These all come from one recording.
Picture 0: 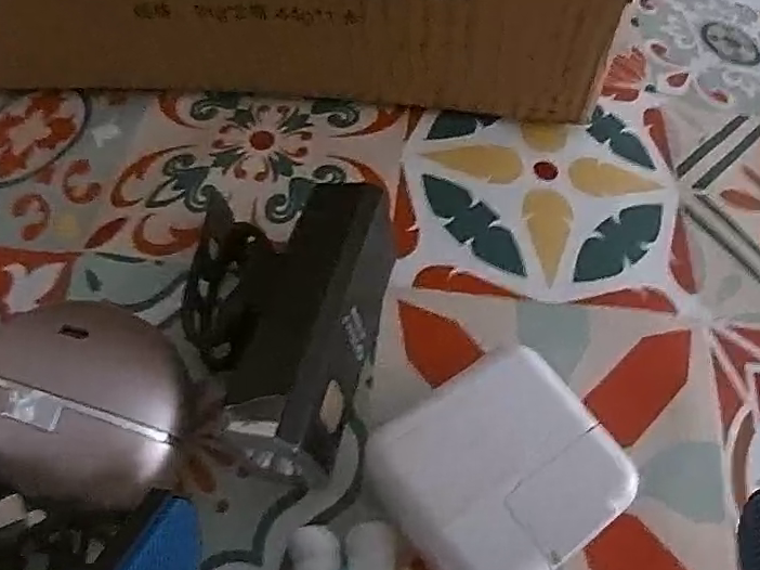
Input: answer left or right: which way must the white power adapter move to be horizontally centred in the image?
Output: left
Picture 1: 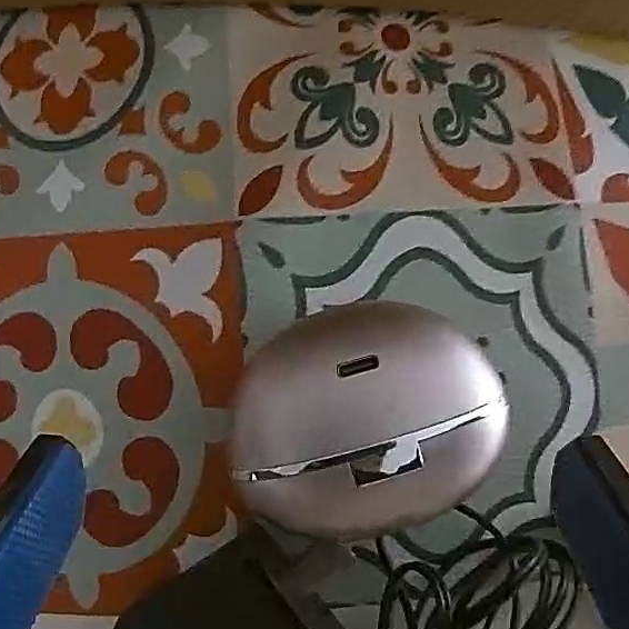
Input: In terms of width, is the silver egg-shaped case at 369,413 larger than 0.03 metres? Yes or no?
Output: Yes
